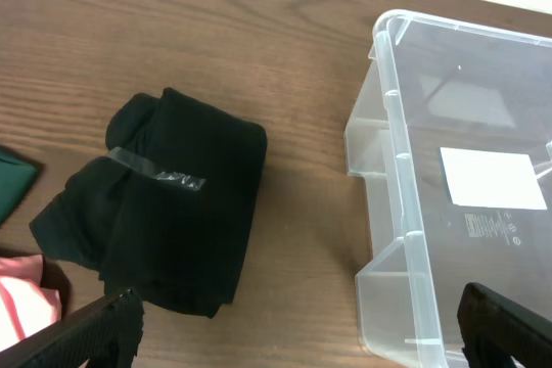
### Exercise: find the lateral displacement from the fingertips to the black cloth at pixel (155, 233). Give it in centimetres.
Left: 10.0 centimetres.

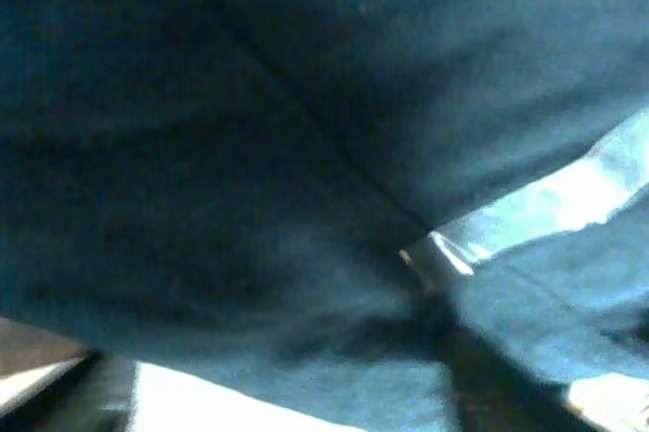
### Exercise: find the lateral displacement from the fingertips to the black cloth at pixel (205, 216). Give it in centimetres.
Left: 1.4 centimetres.

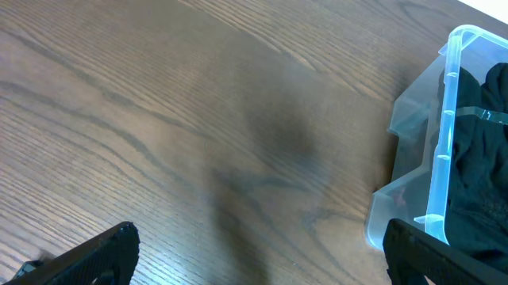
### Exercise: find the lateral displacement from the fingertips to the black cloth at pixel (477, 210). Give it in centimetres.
Right: 19.7 centimetres.

